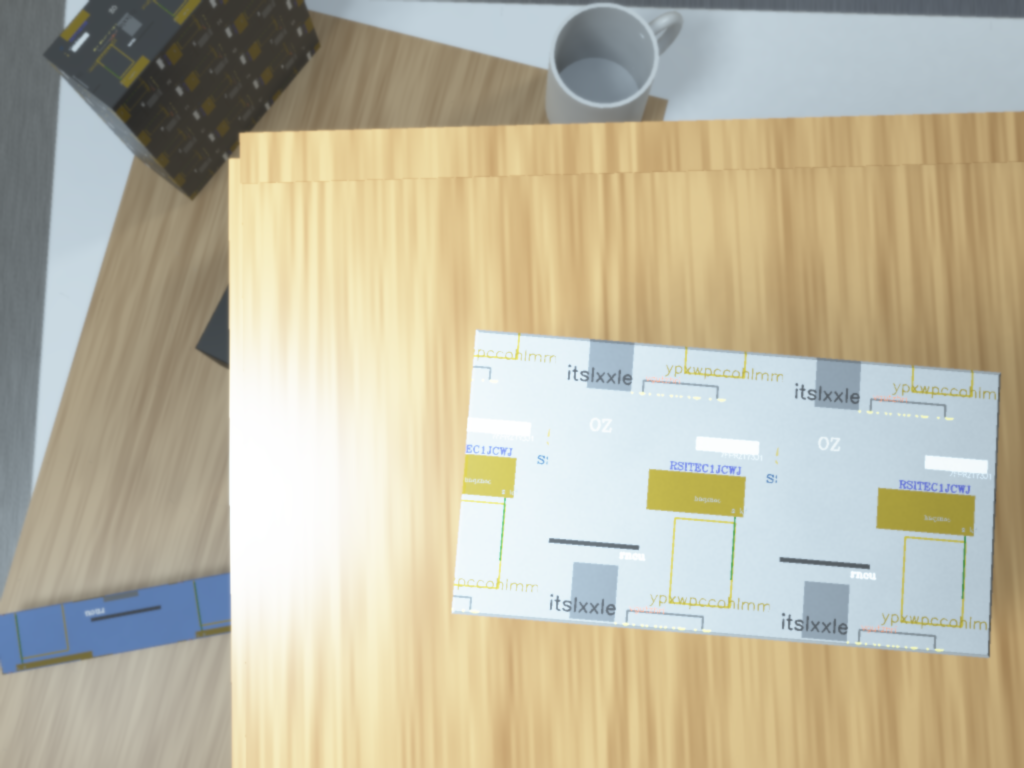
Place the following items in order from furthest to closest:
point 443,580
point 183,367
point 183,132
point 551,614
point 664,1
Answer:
point 664,1, point 183,367, point 183,132, point 443,580, point 551,614

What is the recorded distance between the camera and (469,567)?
1.109ft

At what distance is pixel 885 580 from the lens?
13.32 inches

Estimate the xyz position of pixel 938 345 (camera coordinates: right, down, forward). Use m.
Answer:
(0.129, -0.012, 0.422)

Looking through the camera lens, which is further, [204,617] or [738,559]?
[204,617]

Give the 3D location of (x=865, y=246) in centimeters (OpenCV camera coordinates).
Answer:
(10.8, -4.2, 42.6)

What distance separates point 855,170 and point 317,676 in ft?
0.73

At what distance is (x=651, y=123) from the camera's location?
0.43m

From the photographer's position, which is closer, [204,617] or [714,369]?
[714,369]

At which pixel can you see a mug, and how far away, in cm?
(605, 64), 107.7 cm

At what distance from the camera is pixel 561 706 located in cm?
40.8

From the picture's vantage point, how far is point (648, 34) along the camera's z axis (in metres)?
0.98

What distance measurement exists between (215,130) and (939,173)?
687mm

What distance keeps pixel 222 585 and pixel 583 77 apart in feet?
1.54

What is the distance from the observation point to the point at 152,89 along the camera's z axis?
876mm

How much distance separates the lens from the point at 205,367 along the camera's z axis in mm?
1050

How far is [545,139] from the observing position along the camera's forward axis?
0.43 m
